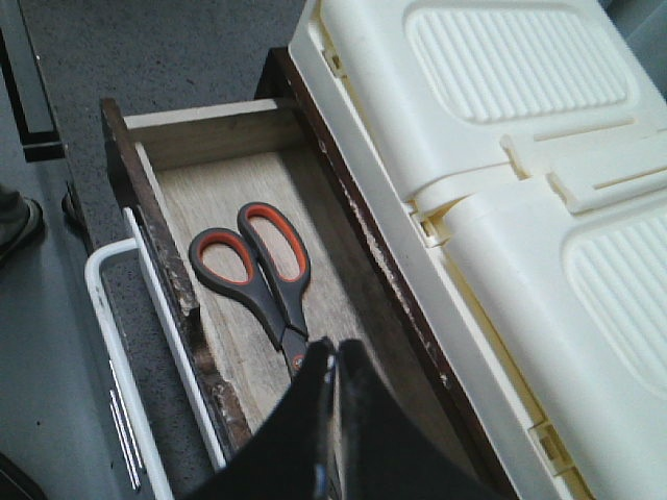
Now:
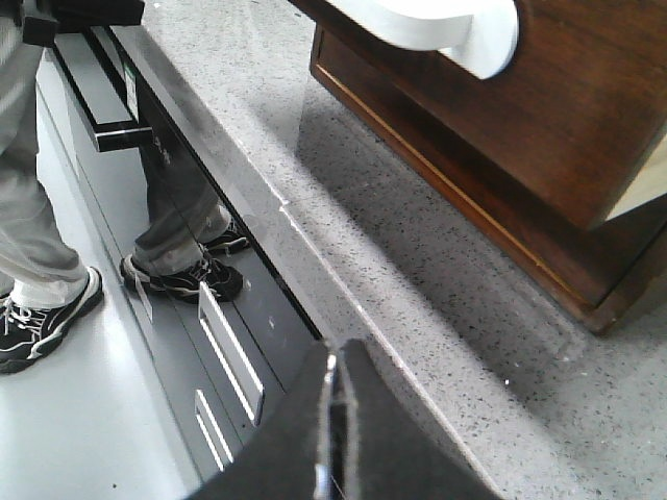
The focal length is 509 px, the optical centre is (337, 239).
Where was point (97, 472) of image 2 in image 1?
[22, 407]
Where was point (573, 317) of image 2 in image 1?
out of view
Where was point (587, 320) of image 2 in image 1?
out of view
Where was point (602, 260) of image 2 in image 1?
out of view
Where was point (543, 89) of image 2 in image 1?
out of view
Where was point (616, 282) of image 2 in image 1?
out of view
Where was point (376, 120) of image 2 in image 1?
hidden
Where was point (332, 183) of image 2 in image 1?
hidden
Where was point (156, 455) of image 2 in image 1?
[79, 397]
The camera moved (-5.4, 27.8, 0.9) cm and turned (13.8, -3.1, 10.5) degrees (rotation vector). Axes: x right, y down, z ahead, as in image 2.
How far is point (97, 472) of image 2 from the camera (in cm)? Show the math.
Same point in image 1: (22, 407)
Lens distortion: small
Corrected for the turn = (22, 407) rotated by (-13.8, 3.1, -10.5) degrees = (71, 610)
Parallax in y = 610 - 472 = 138 px
Pixels from centre = 610 - 239 = 371 px
Depth = (focal length × move down - pixels from centre × move ahead) / parallax = (509 × 27.8 - 371 × 0.9) / 138 = (14150.2 - 333.9) / 138 = 13816.3 / 138 = 100.1 cm
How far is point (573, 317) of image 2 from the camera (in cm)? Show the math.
Same point in image 1: out of view, so can't triangulate
Depth by eye ≈ 31.0 cm
